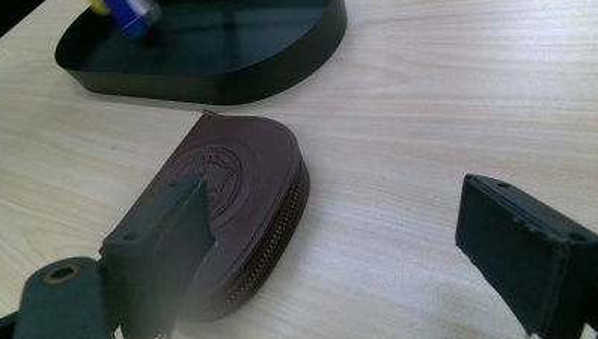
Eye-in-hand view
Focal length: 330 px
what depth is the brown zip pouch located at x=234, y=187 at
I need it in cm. 16.3 cm
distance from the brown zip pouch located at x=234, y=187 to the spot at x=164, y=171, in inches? 2.0 in
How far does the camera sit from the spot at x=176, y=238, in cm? 7.8 cm
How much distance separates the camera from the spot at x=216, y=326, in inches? 6.1 in
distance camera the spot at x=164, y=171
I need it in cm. 18.6 cm
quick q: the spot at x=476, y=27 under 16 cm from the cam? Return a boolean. False
